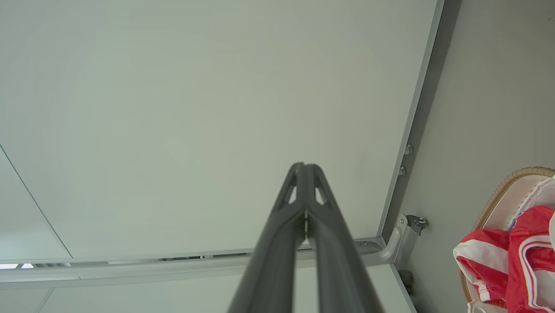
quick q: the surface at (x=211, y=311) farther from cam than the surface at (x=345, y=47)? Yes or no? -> Yes.
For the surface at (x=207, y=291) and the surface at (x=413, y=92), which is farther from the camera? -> surface at (x=207, y=291)
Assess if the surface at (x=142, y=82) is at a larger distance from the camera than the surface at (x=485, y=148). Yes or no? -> Yes.
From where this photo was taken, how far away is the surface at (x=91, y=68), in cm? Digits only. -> 64.0
